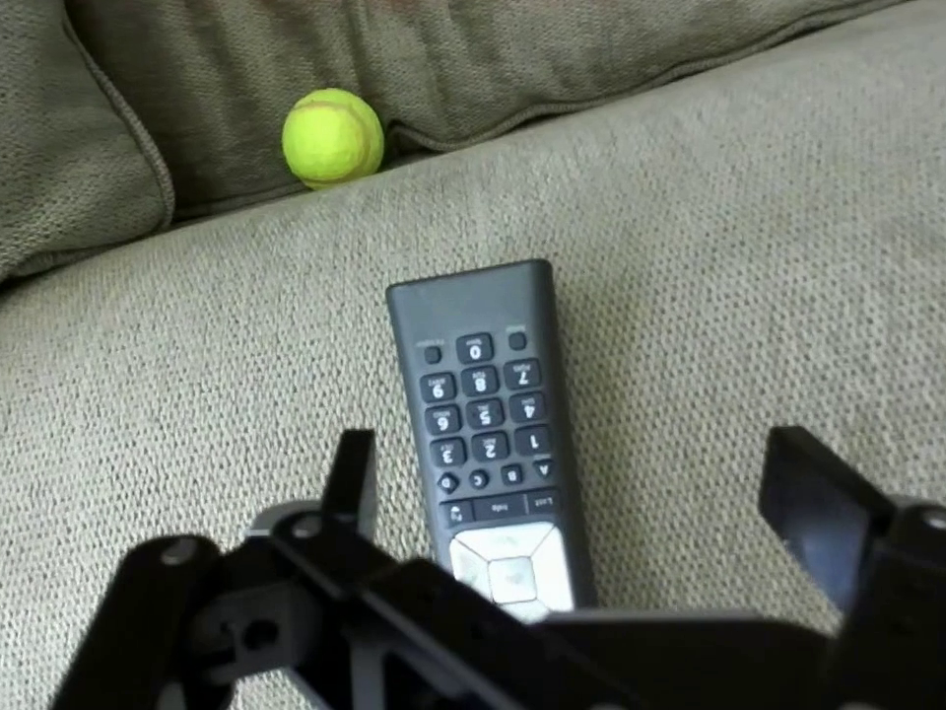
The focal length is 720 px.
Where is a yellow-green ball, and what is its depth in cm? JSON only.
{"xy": [334, 134], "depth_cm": 43.2}
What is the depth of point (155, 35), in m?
0.45
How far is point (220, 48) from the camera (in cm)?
45.0
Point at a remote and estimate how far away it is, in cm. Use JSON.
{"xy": [474, 317], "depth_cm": 21.4}
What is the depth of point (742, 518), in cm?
22.6
